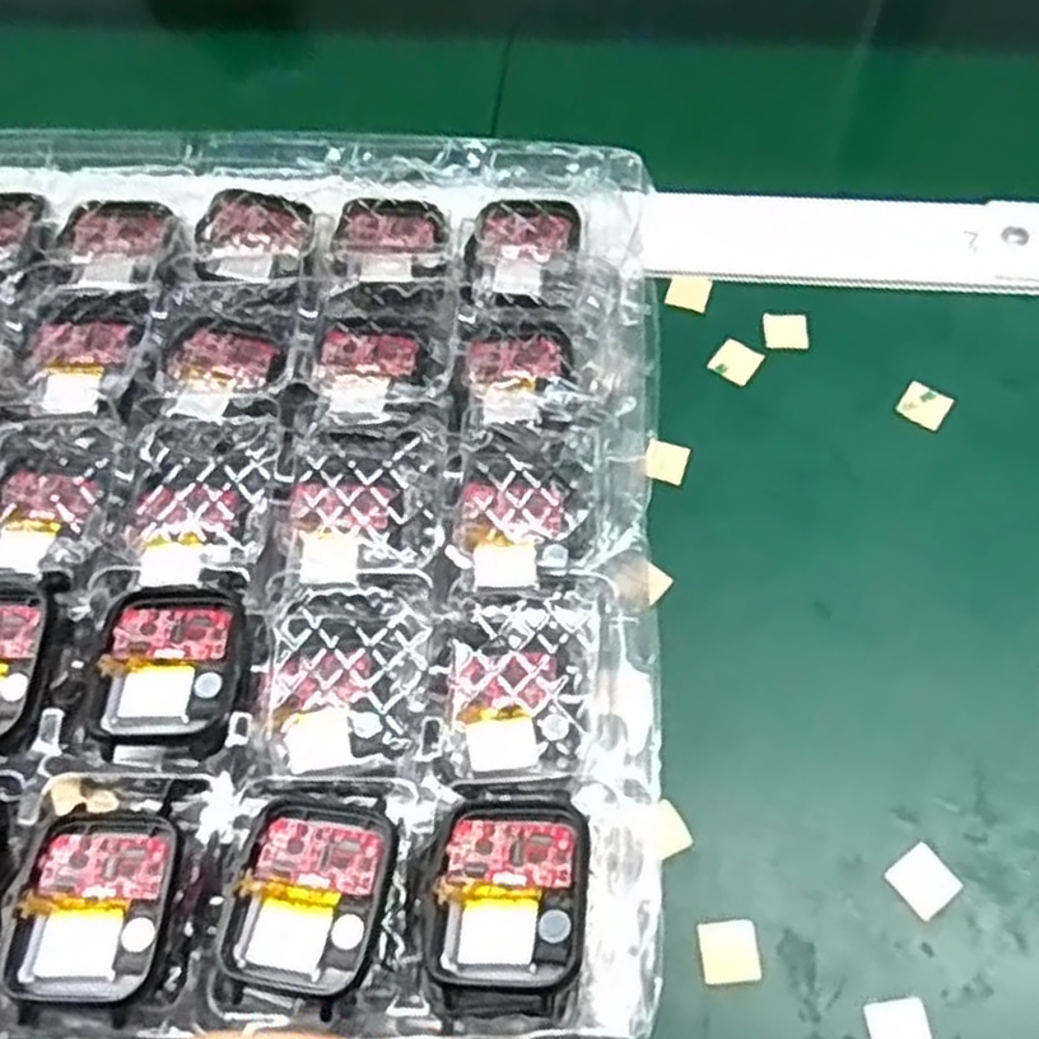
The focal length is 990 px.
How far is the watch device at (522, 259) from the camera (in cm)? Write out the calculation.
Opposite edges: (465, 250), (577, 250)
Actual span ≈ 3.8 cm
Apparent span = 577 - 465 = 112 px
Distance = focal length * actual span / apparent span = 990 * 3.8 / 112 = 33.6 cm
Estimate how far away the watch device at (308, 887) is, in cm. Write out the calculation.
Opposite edges: (331, 805), (279, 992)
Actual span ≈ 4.6 cm
Apparent span = sqrt((331 - 279)^2 + (992 - 805)^2) = 194 px
Distance = focal length * actual span / apparent span = 990 * 4.6 / 194 = 23.5 cm
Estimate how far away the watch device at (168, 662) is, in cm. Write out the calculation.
Opposite edges: (195, 591), (196, 754)
Actual span ≈ 4.4 cm
Apparent span = sqrt((196 - 195)^2 + (754 - 591)^2) = 163 px
Distance = focal length * actual span / apparent span = 990 * 4.4 / 163 = 26.7 cm
